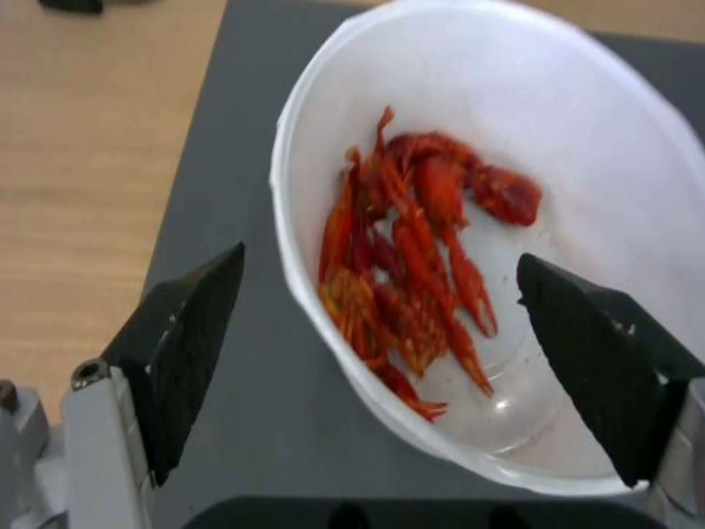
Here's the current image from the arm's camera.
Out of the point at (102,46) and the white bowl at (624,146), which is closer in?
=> The white bowl at (624,146)
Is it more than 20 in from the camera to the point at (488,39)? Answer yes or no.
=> No
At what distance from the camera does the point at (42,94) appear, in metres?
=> 0.327 m
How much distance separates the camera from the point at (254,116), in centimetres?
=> 33.0 cm
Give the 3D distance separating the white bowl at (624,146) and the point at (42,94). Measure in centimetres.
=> 48.0 cm
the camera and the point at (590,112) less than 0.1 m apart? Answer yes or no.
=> No
